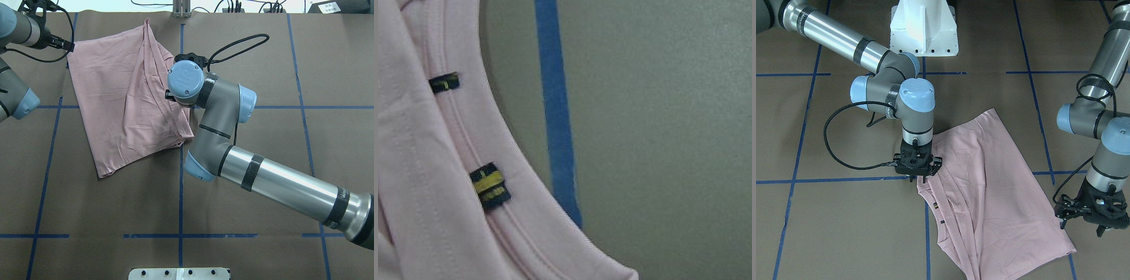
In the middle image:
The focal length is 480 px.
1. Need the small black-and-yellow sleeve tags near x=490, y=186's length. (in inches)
0.7 inches
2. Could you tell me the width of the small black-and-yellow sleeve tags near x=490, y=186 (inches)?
0.5 inches
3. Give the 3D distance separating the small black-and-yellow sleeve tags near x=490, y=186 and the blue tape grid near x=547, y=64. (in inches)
2.3 inches
